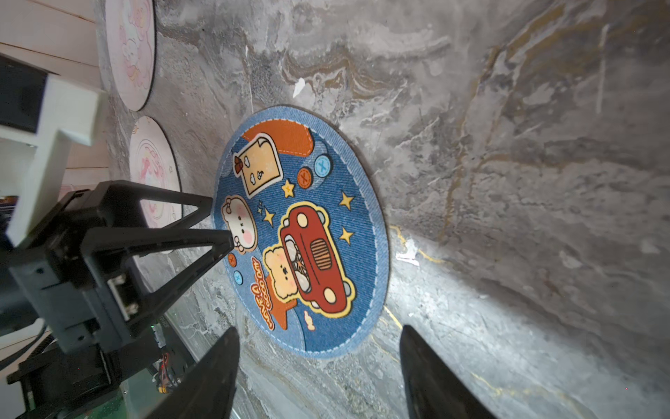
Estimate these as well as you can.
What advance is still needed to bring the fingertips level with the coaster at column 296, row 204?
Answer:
3.5 inches from the fingertips.
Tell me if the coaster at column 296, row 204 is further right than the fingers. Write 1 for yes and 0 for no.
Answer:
0
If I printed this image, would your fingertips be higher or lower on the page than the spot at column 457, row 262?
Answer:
The fingertips are lower in the image.
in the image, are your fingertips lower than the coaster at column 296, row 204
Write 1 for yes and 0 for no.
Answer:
1.
